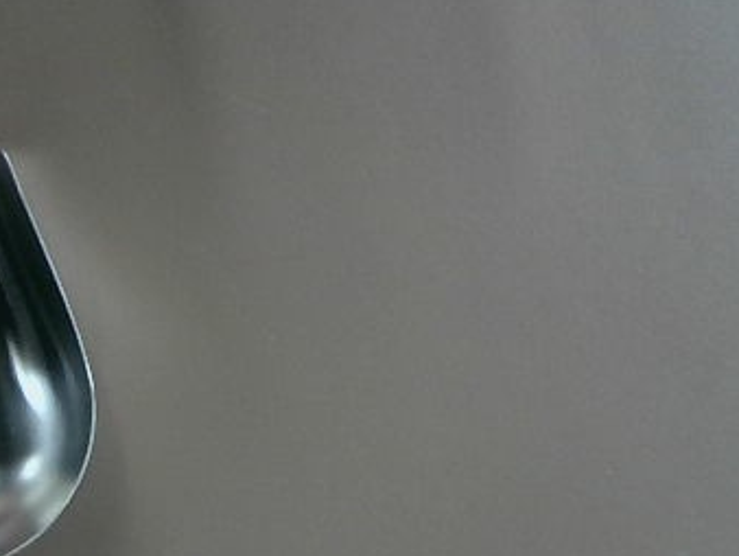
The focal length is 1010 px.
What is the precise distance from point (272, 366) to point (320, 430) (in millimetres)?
29

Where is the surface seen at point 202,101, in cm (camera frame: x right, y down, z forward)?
(-6.1, -6.4, 36.3)

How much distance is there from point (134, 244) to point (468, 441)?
14.2 centimetres

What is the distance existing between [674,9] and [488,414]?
0.165 metres

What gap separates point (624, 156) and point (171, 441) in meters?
0.197

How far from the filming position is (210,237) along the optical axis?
36.5cm

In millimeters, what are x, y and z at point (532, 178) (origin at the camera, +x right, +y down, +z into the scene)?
(60, -37, 377)

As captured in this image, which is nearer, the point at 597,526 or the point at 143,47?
the point at 143,47

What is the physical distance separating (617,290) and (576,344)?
0.026 meters

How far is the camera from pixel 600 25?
14.88 inches

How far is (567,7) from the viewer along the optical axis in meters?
0.376

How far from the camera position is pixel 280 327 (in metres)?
0.369

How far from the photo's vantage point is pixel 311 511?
372 millimetres

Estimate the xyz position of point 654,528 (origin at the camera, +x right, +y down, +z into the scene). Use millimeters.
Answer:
(106, 93, 386)

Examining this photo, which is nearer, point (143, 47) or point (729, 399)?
point (143, 47)

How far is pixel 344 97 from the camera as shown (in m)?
0.369

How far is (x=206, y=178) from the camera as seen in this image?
14.35 inches

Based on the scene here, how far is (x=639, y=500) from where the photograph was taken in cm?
38.5

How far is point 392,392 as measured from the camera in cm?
37.4

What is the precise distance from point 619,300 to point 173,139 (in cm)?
17.5
